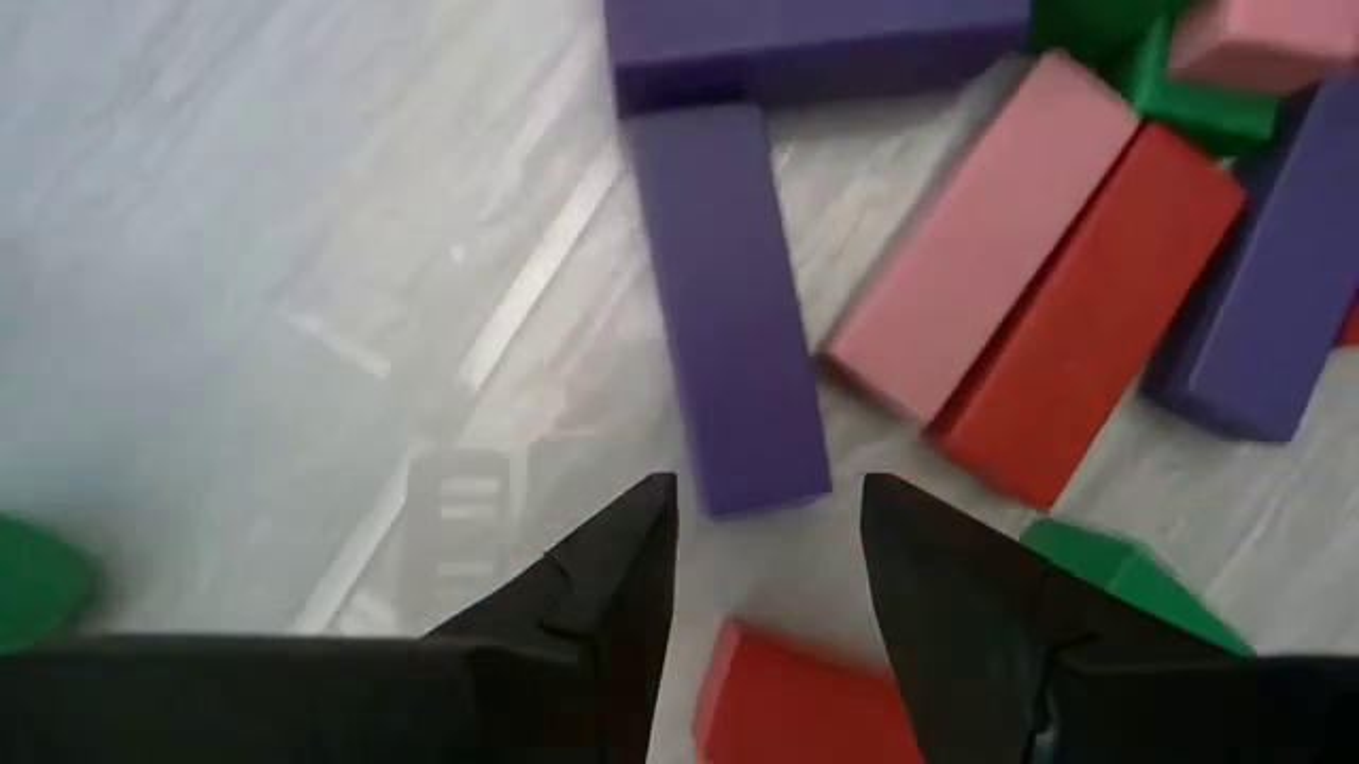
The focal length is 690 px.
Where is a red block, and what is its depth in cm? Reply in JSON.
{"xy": [1016, 425], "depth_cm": 12.8}
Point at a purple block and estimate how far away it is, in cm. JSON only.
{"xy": [701, 147], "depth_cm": 12.6}
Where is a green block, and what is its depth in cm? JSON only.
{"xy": [1224, 117], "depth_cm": 13.0}
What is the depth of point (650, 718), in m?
0.086
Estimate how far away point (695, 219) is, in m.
0.126
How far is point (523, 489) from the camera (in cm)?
13.7
